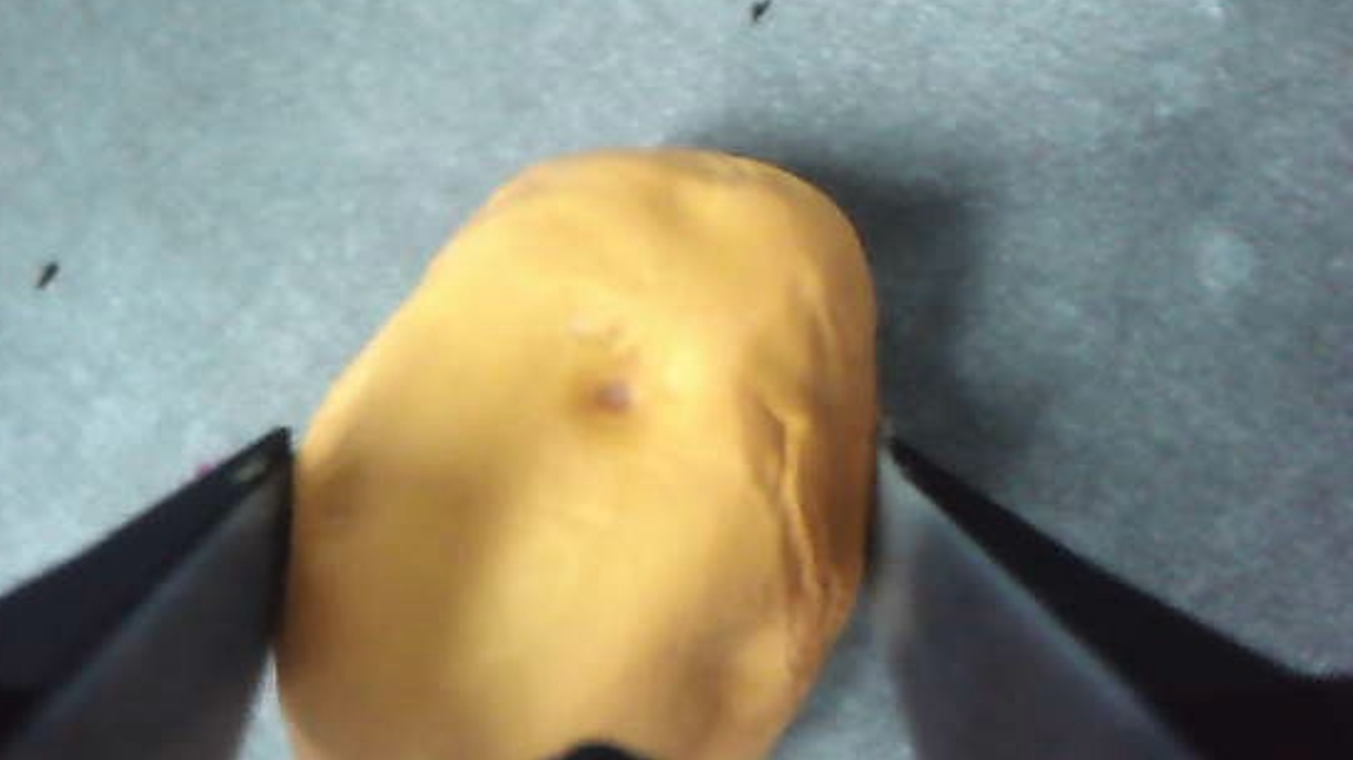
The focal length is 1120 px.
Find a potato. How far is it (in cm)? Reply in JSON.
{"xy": [584, 483], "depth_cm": 10.0}
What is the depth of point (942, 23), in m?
0.160
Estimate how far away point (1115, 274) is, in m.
0.150
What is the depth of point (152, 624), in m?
0.090
